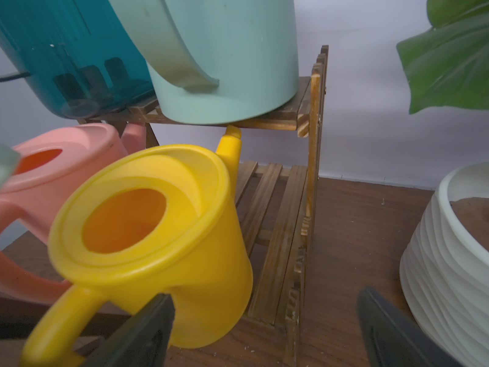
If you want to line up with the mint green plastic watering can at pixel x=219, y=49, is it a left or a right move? left
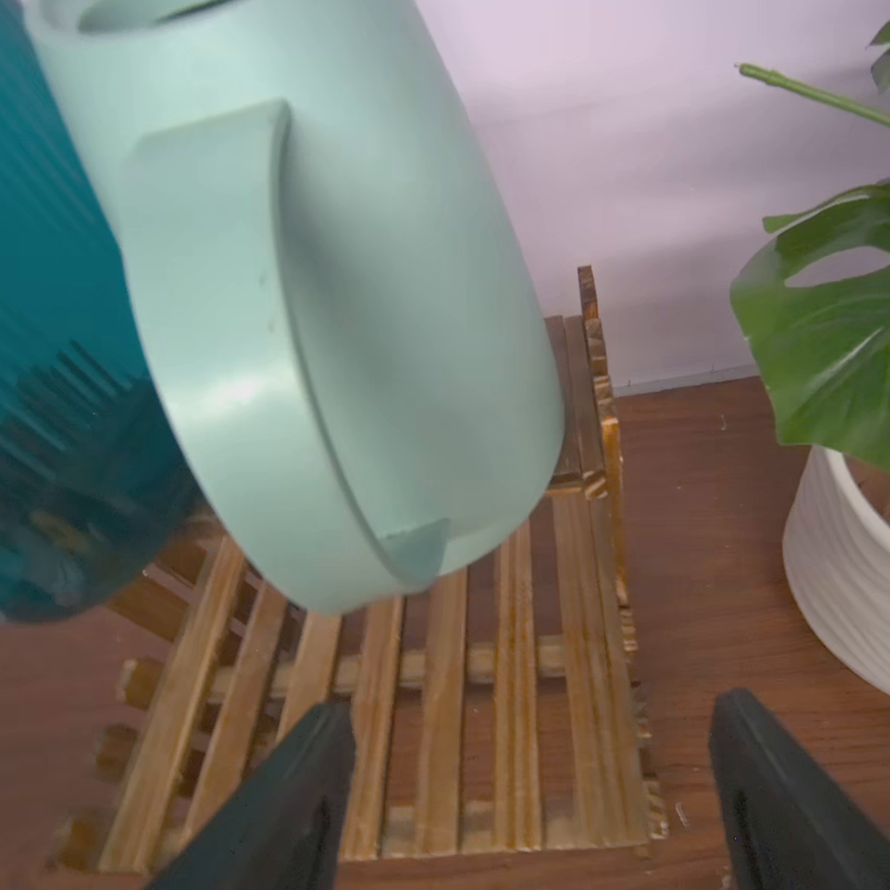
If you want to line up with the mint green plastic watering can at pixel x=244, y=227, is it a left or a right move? left
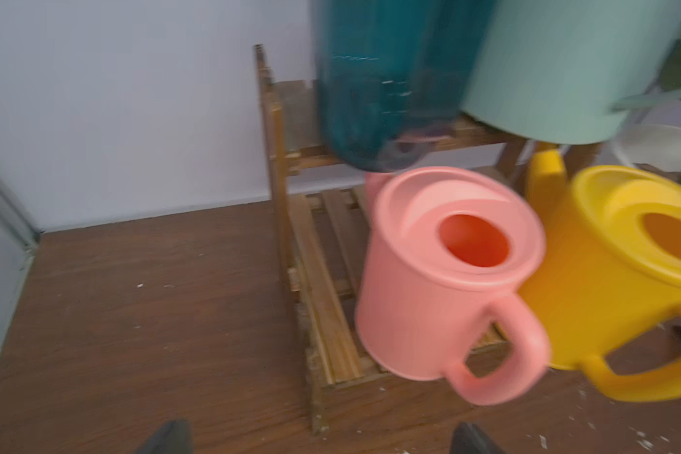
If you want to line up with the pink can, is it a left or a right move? right
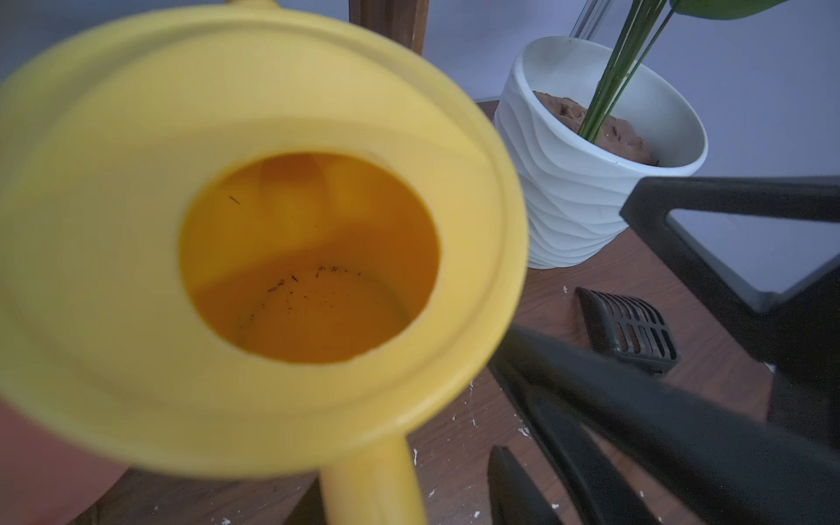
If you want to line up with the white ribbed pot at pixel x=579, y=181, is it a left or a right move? right
